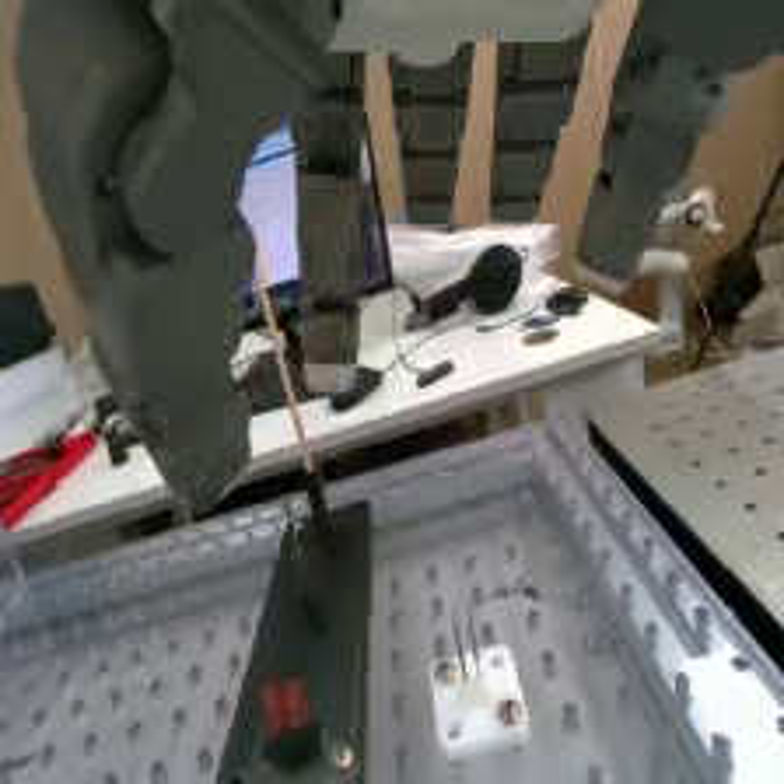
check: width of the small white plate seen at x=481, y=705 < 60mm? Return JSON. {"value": true}
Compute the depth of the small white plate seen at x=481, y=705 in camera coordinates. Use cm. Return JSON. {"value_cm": 21.4}
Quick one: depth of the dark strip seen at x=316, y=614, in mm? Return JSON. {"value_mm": 287}
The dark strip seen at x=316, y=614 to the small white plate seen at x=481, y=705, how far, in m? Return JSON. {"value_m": 0.113}
